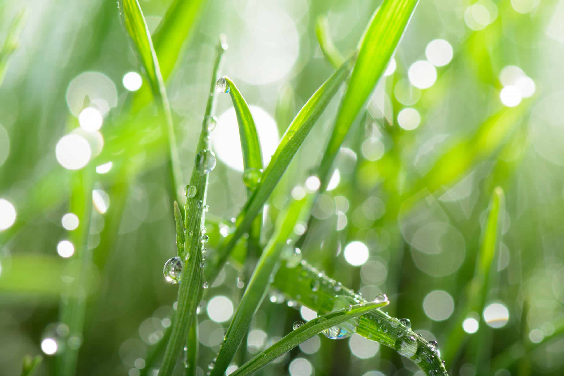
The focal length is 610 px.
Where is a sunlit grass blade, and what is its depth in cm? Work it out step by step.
Location: (282, 159)
Edges: (208, 274), (352, 57)
Span in pixels = sqrt((352 - 208)**2 + (274 - 57)**2) = 260 px
Actual span ~ 3.0 cm
Depth = focal length * actual span / span in pixels = 610 * 3.0 / 260 = 7.0 cm
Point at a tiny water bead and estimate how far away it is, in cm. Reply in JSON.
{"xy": [342, 326], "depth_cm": 6.9}
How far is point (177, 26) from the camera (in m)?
0.092
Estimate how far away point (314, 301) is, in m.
0.076
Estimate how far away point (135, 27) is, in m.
0.070
